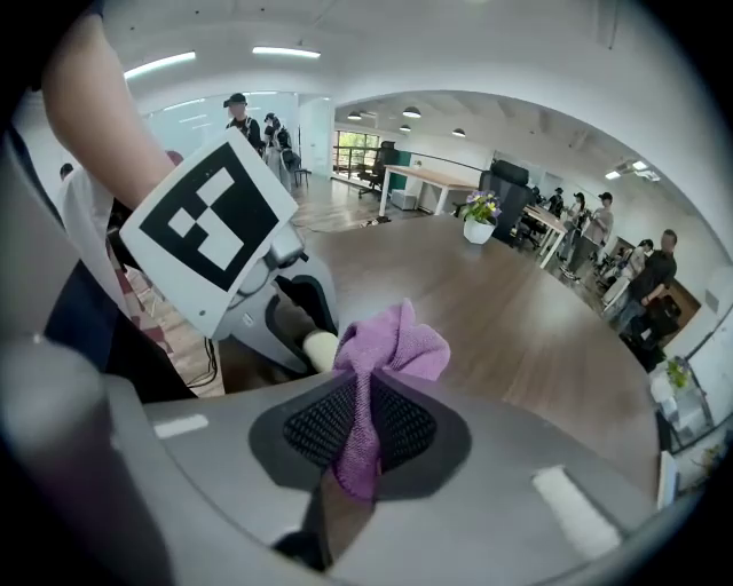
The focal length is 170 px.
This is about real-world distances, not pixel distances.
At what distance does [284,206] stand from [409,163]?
11.567ft

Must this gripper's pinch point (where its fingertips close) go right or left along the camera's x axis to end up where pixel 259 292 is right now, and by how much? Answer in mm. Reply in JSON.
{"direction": "left", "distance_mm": 74}

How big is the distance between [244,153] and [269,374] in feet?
0.663

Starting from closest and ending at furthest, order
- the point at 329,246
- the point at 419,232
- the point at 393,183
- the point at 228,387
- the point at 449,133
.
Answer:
1. the point at 228,387
2. the point at 329,246
3. the point at 419,232
4. the point at 393,183
5. the point at 449,133

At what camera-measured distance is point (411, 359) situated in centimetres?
11.5

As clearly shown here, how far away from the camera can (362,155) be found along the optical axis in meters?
4.097

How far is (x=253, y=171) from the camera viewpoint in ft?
0.243

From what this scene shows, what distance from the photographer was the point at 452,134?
4319mm

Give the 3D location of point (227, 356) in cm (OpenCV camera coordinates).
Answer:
(-17.3, 8.7, 17.2)

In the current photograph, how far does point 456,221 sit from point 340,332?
636mm

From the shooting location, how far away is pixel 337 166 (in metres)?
4.633

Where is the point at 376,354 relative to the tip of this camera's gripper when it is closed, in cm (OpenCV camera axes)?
(1.3, -0.8, 0.4)

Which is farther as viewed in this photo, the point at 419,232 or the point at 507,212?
the point at 507,212

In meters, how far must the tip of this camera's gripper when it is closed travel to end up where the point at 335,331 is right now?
0.092

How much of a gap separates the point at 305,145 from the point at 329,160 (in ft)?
3.428

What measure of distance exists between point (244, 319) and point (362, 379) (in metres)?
0.094

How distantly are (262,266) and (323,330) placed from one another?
109 mm

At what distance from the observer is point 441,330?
0.236 metres

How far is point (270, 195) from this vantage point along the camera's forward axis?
0.284ft

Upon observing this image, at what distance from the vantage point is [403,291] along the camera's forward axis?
0.291 m

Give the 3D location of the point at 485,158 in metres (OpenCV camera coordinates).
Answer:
(3.919, -4.245, 4.284)

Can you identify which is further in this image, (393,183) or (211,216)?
(393,183)

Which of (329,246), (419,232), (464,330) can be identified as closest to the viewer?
(464,330)

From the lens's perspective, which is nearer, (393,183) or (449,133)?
(393,183)

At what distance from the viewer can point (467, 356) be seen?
20.6cm

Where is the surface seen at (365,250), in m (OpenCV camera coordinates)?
(-0.002, -0.081, 0.379)

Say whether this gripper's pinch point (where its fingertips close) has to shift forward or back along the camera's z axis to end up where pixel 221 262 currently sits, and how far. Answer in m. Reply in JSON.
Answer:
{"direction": "back", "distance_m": 0.031}
